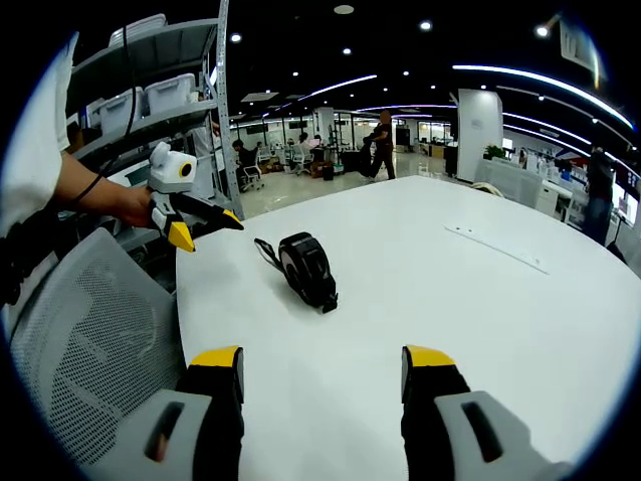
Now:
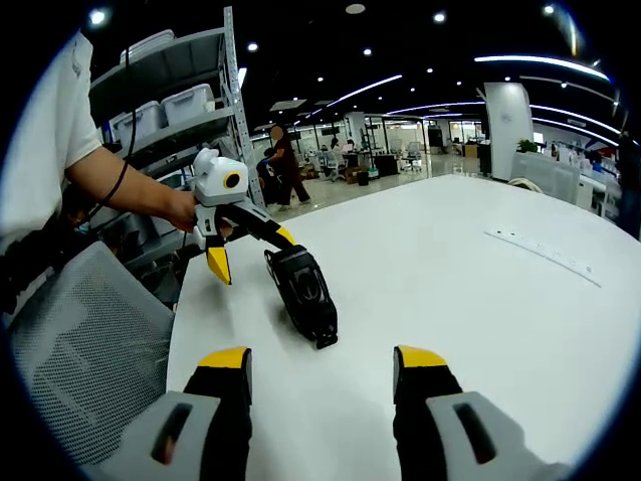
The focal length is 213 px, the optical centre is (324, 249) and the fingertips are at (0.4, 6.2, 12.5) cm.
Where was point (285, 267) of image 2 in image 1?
[297, 249]
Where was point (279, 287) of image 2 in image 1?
[288, 266]
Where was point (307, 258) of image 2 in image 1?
[315, 242]
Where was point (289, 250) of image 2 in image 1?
[297, 236]
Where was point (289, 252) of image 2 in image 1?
[298, 237]
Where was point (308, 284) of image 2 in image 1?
[318, 261]
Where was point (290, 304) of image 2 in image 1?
[299, 278]
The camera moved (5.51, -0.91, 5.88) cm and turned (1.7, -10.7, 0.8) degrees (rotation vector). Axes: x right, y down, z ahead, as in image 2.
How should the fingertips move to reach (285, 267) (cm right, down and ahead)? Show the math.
Same point in image 1: (297, 249)
Lens distortion: small
Without the rotation = (297, 249) rotated by (-1.7, 10.7, -0.8) degrees = (337, 255)
Parallax in x = 337 - 285 = 52 px
Pixels from centre = 337 - 324 = 13 px
Depth = (focal length * move right - pixels from centre * move ahead) / parallax = (213 * 5.51 - 13 * 5.88) / 52 = (1173.63 - 76.44) / 52 = 1097.19 / 52 = 21.1 cm
Right of the camera = (x - centre x) * depth / focal length = (285 - 324) * 21.1 / 213 = -3.9 cm
Down from the camera = (y - centre y) * depth / focal length = (267 - 249) * 21.1 / 213 = 1.8 cm
From the fingertips = (right, down, depth) - fingertips = (-3.9, 1.8, 21.1) - (0.4, 6.2, 12.5) = (-4.3, -4.4, 8.6) cm
Between the fingers? no
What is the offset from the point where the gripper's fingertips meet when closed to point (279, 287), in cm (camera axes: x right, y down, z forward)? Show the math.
Same point in image 1: (288, 266)
Lens distortion: small
Without the rotation = (288, 266) rotated by (-1.7, 10.7, -0.8) degrees = (328, 272)
Parallax in x = 328 - 279 = 49 px
Pixels from centre = 328 - 324 = 4 px
Depth = (focal length * move right - pixels from centre * move ahead) / parallax = (213 * 5.51 - 4 * 5.88) / 49 = (1173.63 - 23.52) / 49 = 1150.11 / 49 = 23.5 cm
Right of the camera = (x - centre x) * depth / focal length = (279 - 324) * 23.5 / 213 = -5.0 cm
Down from the camera = (y - centre y) * depth / focal length = (287 - 249) * 23.5 / 213 = 4.2 cm
From the fingertips = (right, down, depth) - fingertips = (-5.0, 4.2, 23.5) - (0.4, 6.2, 12.5) = (-5.4, -2.0, 11.0) cm
Between the fingers? no
